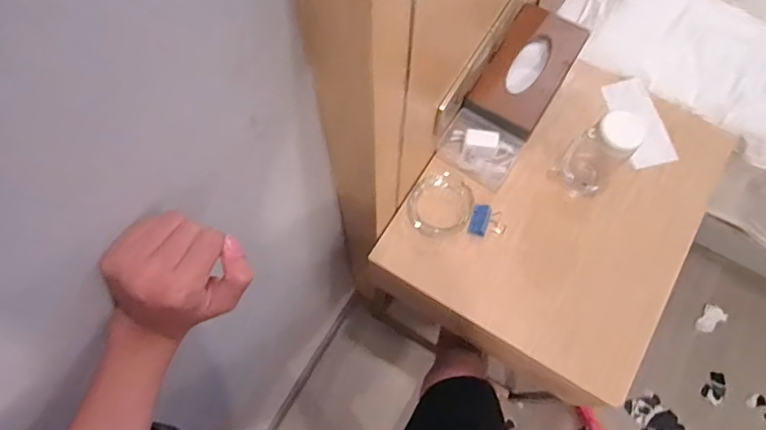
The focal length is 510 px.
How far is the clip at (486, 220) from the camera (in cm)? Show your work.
Opposite edges: (467, 228), (505, 228)
Physical size ≈ 6.3 cm
Size in the image = 505 − 467 = 38 px
Depth = focal length × physical size / size in the image = 510 × 6.3 / 38 = 84.6 cm
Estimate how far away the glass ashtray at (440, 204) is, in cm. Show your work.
Opposite edges: (406, 204), (474, 204)
Physical size ≈ 11.3 cm
Size in the image = 474 − 406 = 68 px
Depth = focal length × physical size / size in the image = 510 × 11.3 / 68 = 84.8 cm
